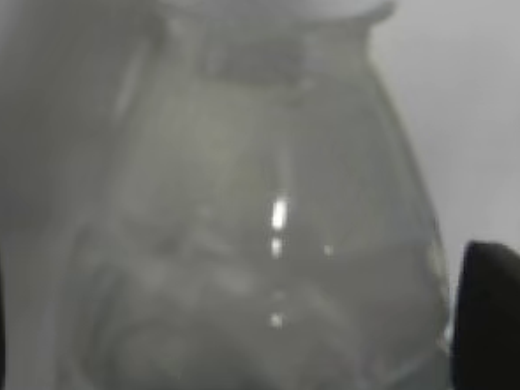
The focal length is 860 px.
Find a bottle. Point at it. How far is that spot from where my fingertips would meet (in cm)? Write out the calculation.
Where the fingertips would meet: pixel (223, 302), depth ≈ 12.0 cm
Bottle: pixel (254, 311), depth ≈ 15.2 cm
Forward = object depth - fingertip depth = 15.2 - 12.0 = 3.2 cm
Right of the fingertips ≈ 0.6 cm
Down from the fingertips ≈ 1.0 cm
Distance = √(forward² + right² + down²) = √(3.2² + 0.6² + 1.0²) = 3.4 cm
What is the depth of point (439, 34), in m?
0.157
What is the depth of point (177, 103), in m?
0.149
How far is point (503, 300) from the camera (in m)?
0.100
